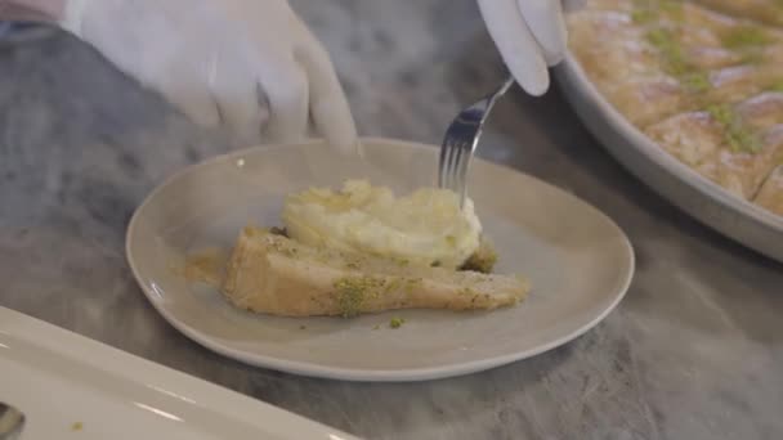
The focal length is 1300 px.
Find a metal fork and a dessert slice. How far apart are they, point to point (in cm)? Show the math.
Metal fork: at (465, 142), depth ≈ 69.1 cm
Dessert slice: at (349, 282), depth ≈ 61.1 cm
Offset across the image ≈ 9.2 cm
Depth offset = 69.1 - 61.1 = 8.0 cm
Total distance = sqrt(offset across the image^2 + depth offset^2) = sqrt(9.2^2 + 8.0^2) = 12.2 cm
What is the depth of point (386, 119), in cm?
82.1
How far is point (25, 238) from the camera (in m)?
0.66
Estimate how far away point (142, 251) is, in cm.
63.1
